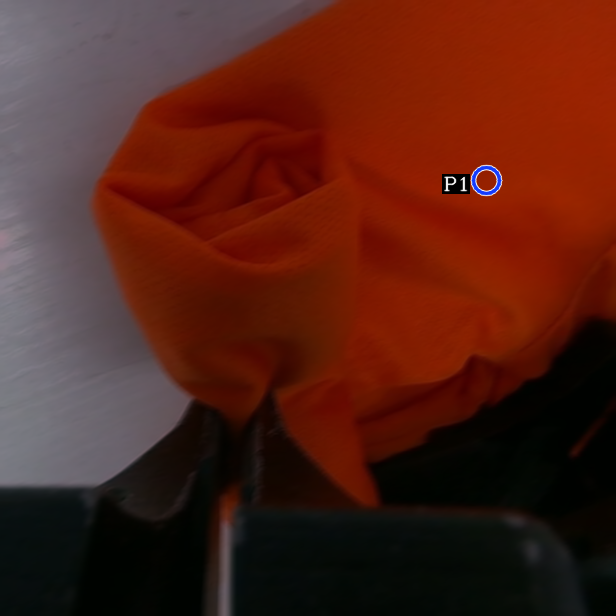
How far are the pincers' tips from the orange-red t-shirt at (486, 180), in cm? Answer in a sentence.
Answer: Distance is 9.1 cm.
